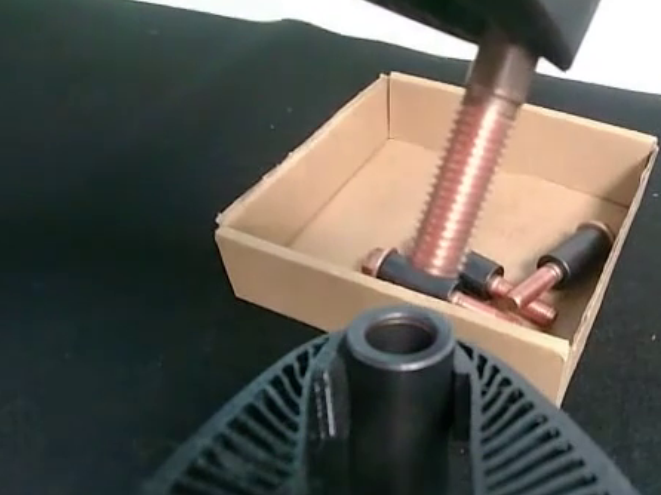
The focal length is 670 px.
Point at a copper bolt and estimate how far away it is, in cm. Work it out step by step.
Position in the image: (501, 70)
Endpoints: (434, 275), (511, 43)
Size in pixels = sqrt((511 - 434)^2 + (275 - 43)^2) = 244 px
True size ≈ 4.4 cm
Depth = focal length * true size / size in pixels = 670 * 4.4 / 244 = 12.1 cm
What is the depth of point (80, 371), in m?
0.288
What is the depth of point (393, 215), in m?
0.361
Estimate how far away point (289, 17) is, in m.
0.529
